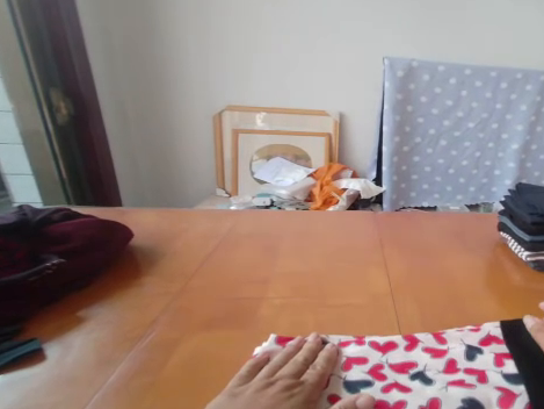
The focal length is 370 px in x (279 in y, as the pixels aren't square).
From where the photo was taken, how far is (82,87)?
1449 mm

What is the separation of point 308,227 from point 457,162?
83.9 centimetres

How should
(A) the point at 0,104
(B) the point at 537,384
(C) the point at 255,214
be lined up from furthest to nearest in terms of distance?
(A) the point at 0,104 > (C) the point at 255,214 > (B) the point at 537,384

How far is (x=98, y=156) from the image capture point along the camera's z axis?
5.271 feet

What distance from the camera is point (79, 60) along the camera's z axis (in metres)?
1.41

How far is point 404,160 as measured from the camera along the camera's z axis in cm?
132.6

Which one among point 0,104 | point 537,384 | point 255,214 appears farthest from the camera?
point 0,104

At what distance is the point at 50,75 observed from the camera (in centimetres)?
137.9

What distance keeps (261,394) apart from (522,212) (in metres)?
0.50

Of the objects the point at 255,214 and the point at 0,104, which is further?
the point at 0,104

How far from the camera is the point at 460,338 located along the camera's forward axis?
39.2 centimetres

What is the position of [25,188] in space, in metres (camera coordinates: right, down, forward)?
(-0.835, -0.091, 1.744)

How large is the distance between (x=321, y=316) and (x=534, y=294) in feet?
1.07

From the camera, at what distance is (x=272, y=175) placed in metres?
1.60

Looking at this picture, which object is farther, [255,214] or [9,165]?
[9,165]

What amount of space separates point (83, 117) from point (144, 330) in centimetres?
121.2

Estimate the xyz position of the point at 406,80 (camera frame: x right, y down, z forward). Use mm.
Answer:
(437, -565, 1162)

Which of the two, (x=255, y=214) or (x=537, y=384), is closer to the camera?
(x=537, y=384)

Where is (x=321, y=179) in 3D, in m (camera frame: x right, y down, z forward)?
(0.187, -0.125, 1.435)

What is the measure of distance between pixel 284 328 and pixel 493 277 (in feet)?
1.15

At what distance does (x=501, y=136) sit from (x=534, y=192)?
840 millimetres

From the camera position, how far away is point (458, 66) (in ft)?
3.73

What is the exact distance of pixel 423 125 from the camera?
125.4 cm
